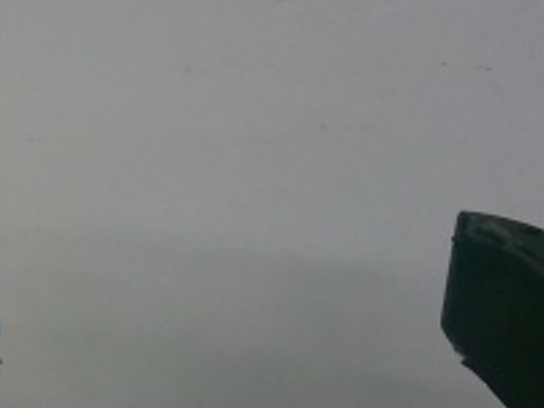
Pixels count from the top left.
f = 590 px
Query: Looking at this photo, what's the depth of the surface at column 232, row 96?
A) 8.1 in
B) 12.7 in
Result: A
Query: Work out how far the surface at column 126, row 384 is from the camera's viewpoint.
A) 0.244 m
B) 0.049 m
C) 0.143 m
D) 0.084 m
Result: C
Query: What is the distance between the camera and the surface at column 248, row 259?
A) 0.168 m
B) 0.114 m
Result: A
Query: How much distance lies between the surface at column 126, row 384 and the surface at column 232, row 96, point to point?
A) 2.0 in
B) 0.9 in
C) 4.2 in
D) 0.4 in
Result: C
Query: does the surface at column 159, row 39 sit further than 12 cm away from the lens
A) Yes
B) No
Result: A
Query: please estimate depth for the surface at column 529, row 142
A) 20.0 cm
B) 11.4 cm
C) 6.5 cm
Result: A
